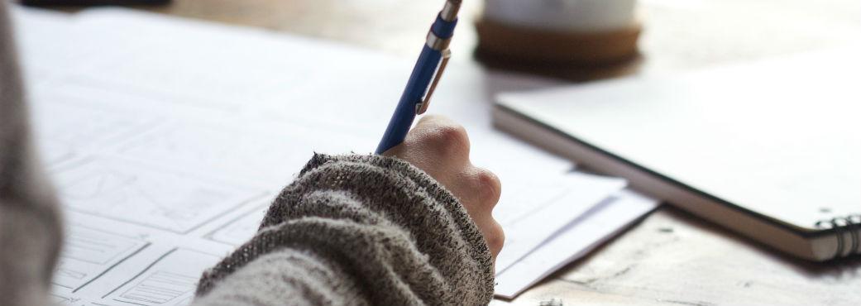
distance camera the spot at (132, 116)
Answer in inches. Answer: 29 inches
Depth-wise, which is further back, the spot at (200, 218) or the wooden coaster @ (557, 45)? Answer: The wooden coaster @ (557, 45)
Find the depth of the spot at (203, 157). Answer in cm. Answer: 67 centimetres
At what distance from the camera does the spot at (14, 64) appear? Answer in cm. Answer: 38 centimetres
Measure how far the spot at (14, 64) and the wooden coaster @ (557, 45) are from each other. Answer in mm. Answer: 503 millimetres
